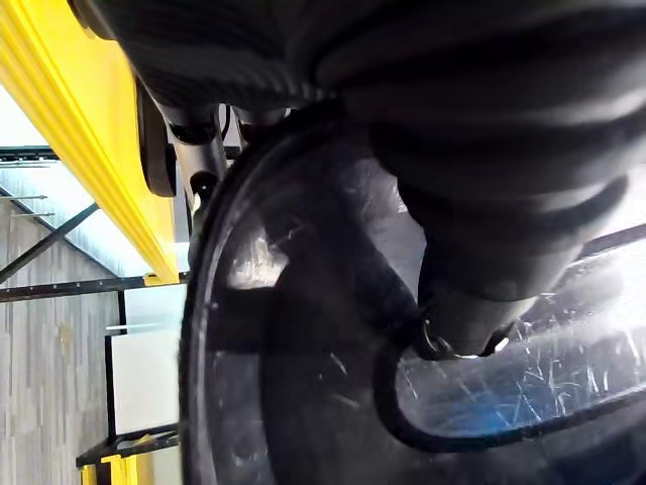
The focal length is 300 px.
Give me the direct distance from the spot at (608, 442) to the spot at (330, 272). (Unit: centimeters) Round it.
13
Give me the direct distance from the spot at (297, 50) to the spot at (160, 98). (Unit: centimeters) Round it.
5
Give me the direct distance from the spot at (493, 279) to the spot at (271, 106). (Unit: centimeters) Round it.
7
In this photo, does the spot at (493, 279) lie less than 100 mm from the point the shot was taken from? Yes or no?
yes
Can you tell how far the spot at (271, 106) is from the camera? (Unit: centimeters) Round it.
9
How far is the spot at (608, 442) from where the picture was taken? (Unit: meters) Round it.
0.12
